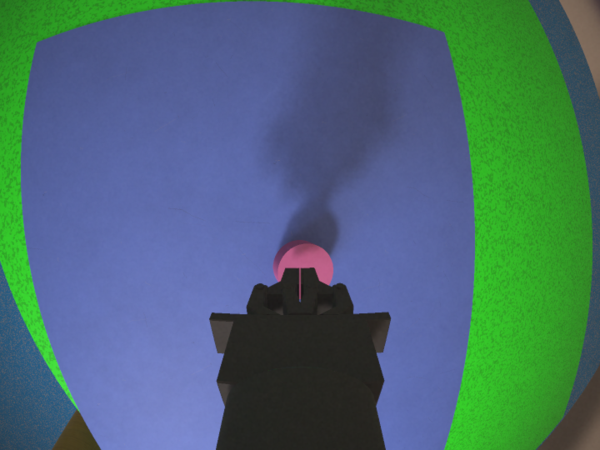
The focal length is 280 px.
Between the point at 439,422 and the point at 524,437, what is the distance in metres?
0.458

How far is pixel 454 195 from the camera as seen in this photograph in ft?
0.849

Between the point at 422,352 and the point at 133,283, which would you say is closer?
the point at 133,283

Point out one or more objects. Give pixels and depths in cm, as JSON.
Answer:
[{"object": "cylinder", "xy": [303, 258], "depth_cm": 20.1}]

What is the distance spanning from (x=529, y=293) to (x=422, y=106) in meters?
0.319

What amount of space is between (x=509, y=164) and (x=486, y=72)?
0.404 ft

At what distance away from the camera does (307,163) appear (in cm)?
22.0

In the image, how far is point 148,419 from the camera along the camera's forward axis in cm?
19.9

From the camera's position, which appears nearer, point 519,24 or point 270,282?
point 270,282

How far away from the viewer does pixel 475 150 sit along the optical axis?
10.52 inches

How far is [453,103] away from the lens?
0.254 metres

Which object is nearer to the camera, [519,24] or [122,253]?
[122,253]

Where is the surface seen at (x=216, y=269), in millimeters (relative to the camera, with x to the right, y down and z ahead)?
(-64, 34, 209)

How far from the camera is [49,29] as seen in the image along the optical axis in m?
0.151

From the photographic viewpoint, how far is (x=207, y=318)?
20.9 cm

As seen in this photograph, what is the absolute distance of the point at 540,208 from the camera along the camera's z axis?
309mm

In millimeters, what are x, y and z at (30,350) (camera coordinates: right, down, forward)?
(-1248, 580, 788)

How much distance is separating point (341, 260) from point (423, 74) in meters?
0.206
